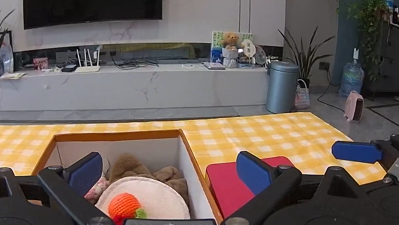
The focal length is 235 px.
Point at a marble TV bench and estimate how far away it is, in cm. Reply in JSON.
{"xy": [105, 86], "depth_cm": 179.4}
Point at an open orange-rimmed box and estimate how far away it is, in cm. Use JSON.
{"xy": [117, 135], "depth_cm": 36.7}
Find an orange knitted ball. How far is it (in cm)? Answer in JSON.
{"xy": [124, 204], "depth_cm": 24.9}
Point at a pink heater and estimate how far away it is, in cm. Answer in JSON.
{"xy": [355, 105], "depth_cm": 149.3}
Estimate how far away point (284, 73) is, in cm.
167.1
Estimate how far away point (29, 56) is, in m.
1.902
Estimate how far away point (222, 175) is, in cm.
25.7
